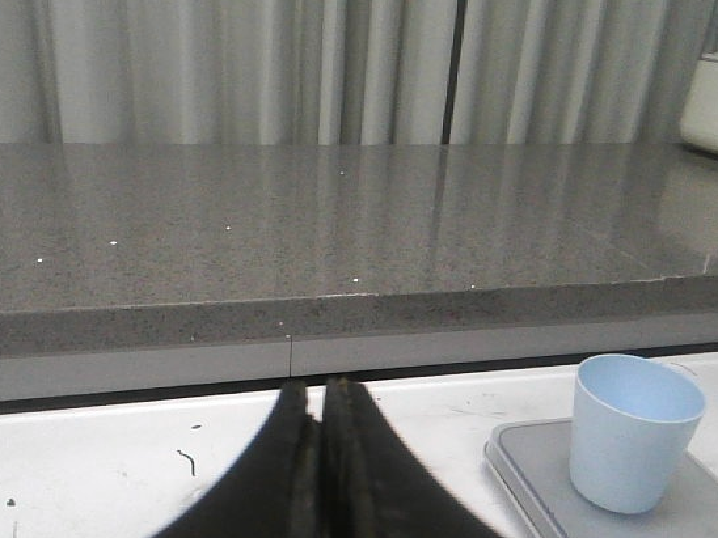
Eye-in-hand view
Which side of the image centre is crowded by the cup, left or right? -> right
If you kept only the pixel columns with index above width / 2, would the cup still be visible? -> yes
